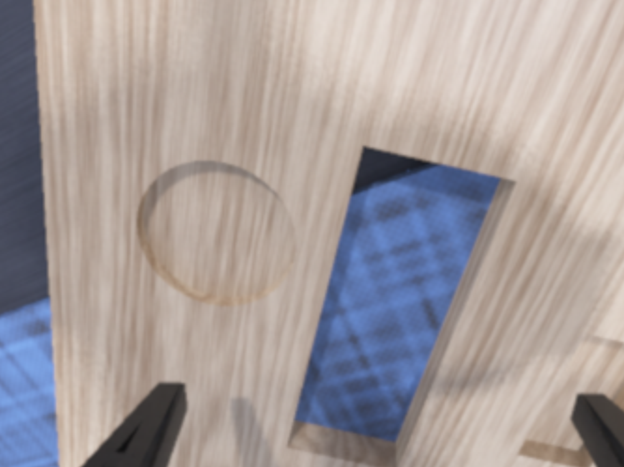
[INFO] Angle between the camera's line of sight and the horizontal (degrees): 63
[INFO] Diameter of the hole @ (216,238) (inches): 1.3
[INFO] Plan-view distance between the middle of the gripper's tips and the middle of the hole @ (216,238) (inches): 1.6
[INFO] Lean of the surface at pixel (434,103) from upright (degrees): 90
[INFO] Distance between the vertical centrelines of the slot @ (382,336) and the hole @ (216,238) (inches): 1.7
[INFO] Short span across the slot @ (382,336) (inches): 1.2
